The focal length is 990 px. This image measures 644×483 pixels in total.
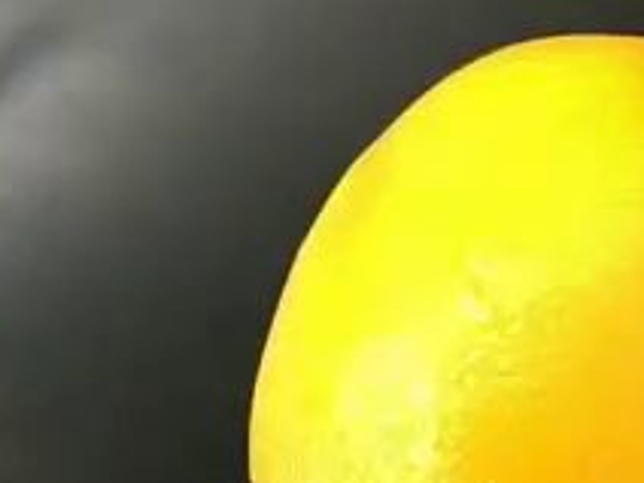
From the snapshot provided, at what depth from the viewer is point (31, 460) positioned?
0.566 ft

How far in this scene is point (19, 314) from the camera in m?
0.182

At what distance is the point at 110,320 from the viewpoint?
0.171m

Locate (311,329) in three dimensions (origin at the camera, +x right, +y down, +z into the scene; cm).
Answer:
(-0.1, 0.8, 8.6)

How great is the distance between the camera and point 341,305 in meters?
0.084

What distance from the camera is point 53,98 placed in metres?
0.191

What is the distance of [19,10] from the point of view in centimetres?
20.1

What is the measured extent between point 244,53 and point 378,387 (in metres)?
0.104

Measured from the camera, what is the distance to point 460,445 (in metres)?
0.072

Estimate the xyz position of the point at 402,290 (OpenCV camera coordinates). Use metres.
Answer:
(0.007, 0.004, 0.080)

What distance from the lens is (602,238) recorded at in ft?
0.241

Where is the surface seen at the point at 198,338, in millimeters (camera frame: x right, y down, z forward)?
(-19, 16, 161)

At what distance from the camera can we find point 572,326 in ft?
0.235

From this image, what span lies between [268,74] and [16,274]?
0.190 feet

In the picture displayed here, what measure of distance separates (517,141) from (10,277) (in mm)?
126

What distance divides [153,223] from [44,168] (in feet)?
0.091

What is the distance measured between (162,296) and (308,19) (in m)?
0.050

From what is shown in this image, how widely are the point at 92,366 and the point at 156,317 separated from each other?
0.014 m
